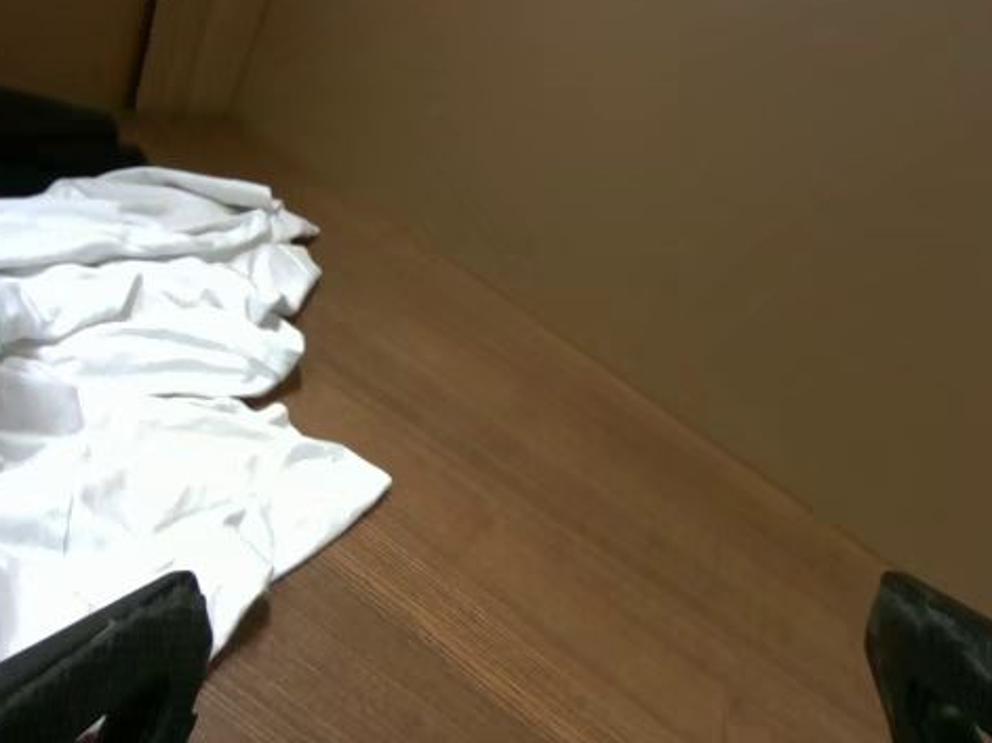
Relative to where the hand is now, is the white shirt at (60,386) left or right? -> left
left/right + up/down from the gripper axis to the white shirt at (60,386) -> 215 mm left / 69 mm down
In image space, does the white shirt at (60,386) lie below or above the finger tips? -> above
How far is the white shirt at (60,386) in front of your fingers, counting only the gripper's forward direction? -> approximately 195 mm
